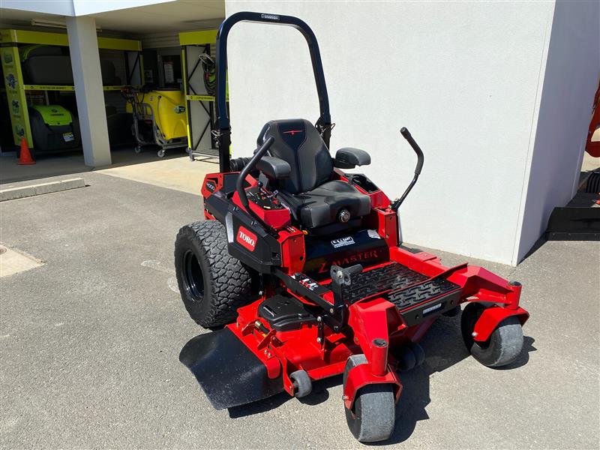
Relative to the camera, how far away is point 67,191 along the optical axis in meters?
7.60

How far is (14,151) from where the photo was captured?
11.2m

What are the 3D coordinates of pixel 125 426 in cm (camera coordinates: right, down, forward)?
(-94, 108, 246)

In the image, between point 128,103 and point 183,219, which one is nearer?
point 183,219

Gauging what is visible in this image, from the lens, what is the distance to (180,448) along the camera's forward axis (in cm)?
232

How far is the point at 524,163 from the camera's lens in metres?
4.38

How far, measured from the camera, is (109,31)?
11898 mm

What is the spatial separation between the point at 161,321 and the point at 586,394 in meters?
2.93

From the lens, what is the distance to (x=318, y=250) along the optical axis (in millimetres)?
3137

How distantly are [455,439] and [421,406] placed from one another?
28 centimetres

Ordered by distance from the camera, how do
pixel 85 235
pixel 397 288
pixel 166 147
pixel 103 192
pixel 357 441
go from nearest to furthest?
1. pixel 357 441
2. pixel 397 288
3. pixel 85 235
4. pixel 103 192
5. pixel 166 147

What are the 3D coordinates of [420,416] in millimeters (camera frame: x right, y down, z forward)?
(675, 1075, 2574)

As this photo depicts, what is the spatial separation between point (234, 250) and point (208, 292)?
36cm

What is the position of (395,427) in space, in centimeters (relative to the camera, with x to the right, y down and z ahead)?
(52, 110, 249)

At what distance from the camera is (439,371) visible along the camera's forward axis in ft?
9.78

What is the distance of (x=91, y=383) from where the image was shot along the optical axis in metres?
2.81

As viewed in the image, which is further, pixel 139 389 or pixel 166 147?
pixel 166 147

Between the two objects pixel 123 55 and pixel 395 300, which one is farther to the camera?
pixel 123 55

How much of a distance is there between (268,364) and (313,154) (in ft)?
5.71

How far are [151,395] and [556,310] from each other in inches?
125

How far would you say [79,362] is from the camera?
3.02 m

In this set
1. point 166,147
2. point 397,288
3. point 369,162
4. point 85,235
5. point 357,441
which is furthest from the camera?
point 166,147

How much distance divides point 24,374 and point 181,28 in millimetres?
10037
